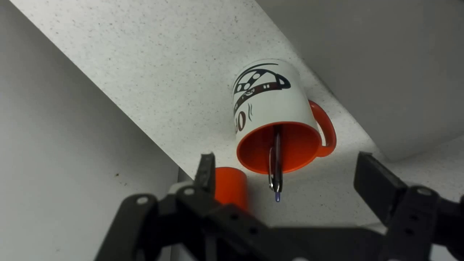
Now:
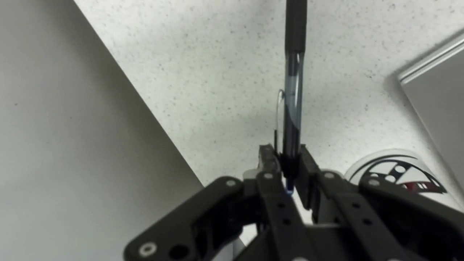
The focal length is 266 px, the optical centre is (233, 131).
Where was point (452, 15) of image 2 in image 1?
out of view
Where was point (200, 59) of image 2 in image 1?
out of view
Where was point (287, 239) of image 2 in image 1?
on the gripper
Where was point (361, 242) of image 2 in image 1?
on the gripper
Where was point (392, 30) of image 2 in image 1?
out of view
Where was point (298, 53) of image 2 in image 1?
moved
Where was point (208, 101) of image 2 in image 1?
[88, 17]
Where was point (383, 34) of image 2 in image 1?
out of view
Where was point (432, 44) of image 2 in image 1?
out of view
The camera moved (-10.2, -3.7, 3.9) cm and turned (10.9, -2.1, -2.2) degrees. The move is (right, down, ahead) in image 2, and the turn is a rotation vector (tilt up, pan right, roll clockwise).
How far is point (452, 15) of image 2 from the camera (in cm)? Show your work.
In image 1: out of view, so can't triangulate
Depth ≈ 18.7 cm
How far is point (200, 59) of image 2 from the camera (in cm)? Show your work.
In image 1: out of view, so can't triangulate
Depth ≈ 20.9 cm
